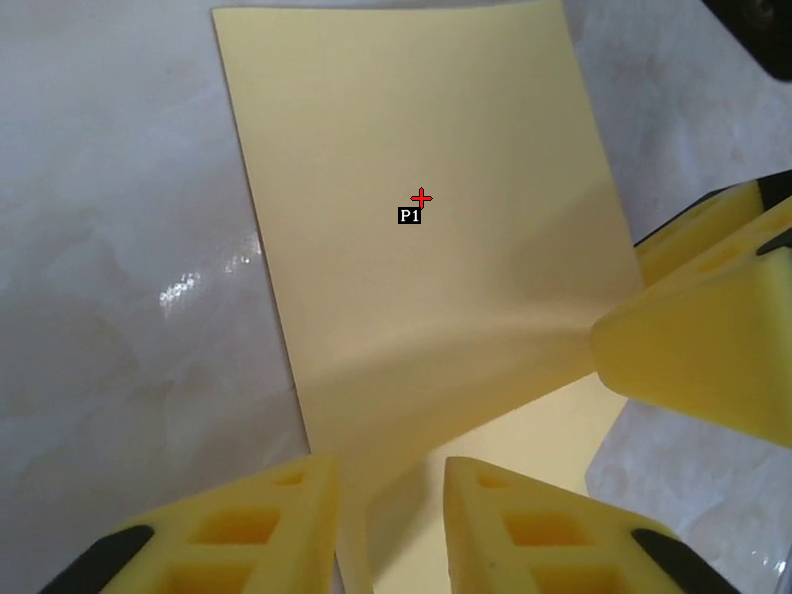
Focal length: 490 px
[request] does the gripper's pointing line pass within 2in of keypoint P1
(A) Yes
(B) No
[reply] A
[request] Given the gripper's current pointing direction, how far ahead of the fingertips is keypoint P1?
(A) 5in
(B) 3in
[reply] B
